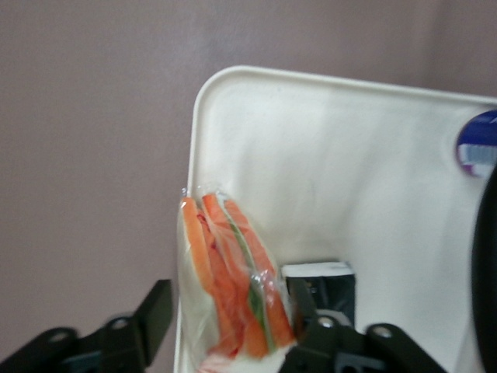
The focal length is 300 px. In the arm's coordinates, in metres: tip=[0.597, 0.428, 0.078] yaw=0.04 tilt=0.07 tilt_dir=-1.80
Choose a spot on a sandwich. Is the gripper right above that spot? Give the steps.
Sandwich: pixel (233, 287)
Where the gripper would land: (233, 289)
Gap right in the image ~ 0.000 m
Gap up in the image ~ 0.002 m
Image right, in the arm's axes = (cos(yaw), sin(yaw)) = (cos(0.04), sin(0.04)) = (0.999, 0.040)
Image up, in the arm's axes = (-sin(yaw), cos(yaw)) = (-0.040, 0.999)
Move = gap right * image right + gap up * image up = 0.000 * (0.999, 0.040) + 0.002 * (-0.040, 0.999) = (0.000, 0.002) m
Target = tip + move = (0.597, 0.428) + (0.000, 0.002) = (0.597, 0.430) m
Distance to move = sqrt(0.000**2 + 0.002**2) = 0.002 m
Lined up (within 0.02 m)? 0.002 < 0.02, so yes
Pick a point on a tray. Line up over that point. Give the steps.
Tray: pixel (349, 170)
Where the gripper would land: (233, 289)
Gap right in the image ~ 0.082 m
Gap up in the image ~ 0.049 m
Image right, in the arm's axes = (cos(yaw), sin(yaw)) = (cos(0.04), sin(0.04)) = (0.999, 0.040)
Image up, in the arm's axes = (-sin(yaw), cos(yaw)) = (-0.040, 0.999)
Move = gap right * image right + gap up * image up = 0.082 * (0.999, 0.040) + 0.049 * (-0.040, 0.999) = (0.080, 0.052) m
Target = tip + move = (0.597, 0.428) + (0.080, 0.052) = (0.677, 0.480) m
Distance to move = sqrt(0.080**2 + 0.052**2) = 0.095 m
Lined up before the move (within 0.02 m)? 0.095 >= 0.02, so no
